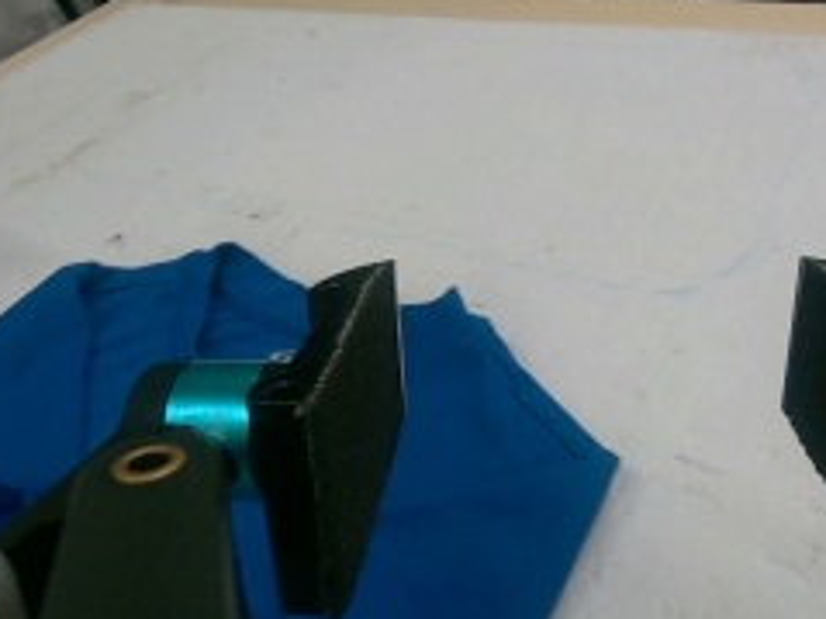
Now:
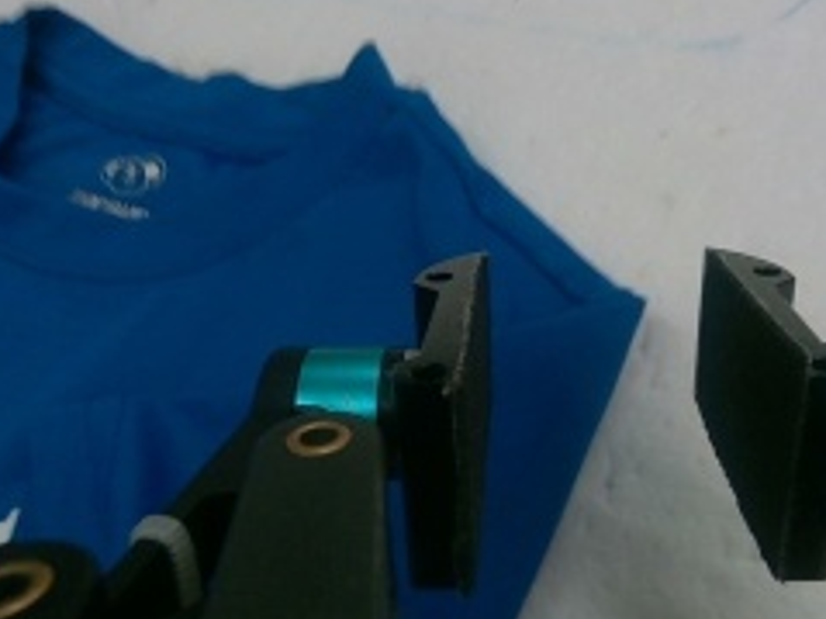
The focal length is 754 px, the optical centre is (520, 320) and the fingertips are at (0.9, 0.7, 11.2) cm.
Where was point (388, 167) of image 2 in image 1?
[462, 366]
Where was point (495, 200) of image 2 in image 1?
[529, 390]
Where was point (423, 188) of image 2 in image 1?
[484, 380]
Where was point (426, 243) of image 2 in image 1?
[485, 418]
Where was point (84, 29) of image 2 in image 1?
[252, 258]
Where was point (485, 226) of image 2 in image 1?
[522, 405]
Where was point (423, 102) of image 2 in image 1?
[485, 323]
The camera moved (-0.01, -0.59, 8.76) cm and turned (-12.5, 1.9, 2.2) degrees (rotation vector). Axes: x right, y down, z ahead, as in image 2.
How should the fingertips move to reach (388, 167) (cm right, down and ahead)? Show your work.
Match in image 1: (462, 366)
Lens distortion: small
With the camera's turn undone = (462, 366) rotated by (12.5, -1.9, -2.2) degrees = (435, 203)
Parallax in x = 435 - 388 = 47 px
Pixels from centre = 435 - 520 = -85 px
Depth = (focal length · move right - pixels from centre · move ahead) / parallax = (754 · (-0.01) - (-85) · 8.76) / 47 = (-7.54 - (-744.6)) / 47 = 737.06 / 47 = 15.7 cm
Right of the camera = (x - centre x) · depth / focal length = (388 - 520) · 15.7 / 754 = -2.7 cm
Down from the camera = (y - centre y) · depth / focal length = (167 - 320) · 15.7 / 754 = -3.2 cm
From the fingertips = (right, down, depth) - fingertips = (-2.7, -3.2, 15.7) - (0.9, 0.7, 11.2) = (-3.6, -3.9, 4.5) cm
Between the fingers? no
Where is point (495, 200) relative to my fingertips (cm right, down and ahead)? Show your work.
Match in image 1: (529, 390)
Lens distortion: small
With the camera's turn undone = (529, 390) rotated by (12.5, -1.9, -2.2) degrees = (503, 225)
Parallax in y = 225 - 200 = 25 px
Pixels from centre = 225 - 320 = -95 px
Depth = (focal length · move down - pixels from centre · move ahead) / parallax = (754 · (-0.59) - (-95) · 8.76) / 25 = (-444.86 - (-832.2)) / 25 = 387.34 / 25 = 15.5 cm
Right of the camera = (x - centre x) · depth / focal length = (495 - 520) · 15.5 / 754 = -0.5 cm
Down from the camera = (y - centre y) · depth / focal length = (200 - 320) · 15.5 / 754 = -2.5 cm
From the fingertips = (right, down, depth) - fingertips = (-0.5, -2.5, 15.5) - (0.9, 0.7, 11.2) = (-1.4, -3.2, 4.3) cm
Between the fingers? no
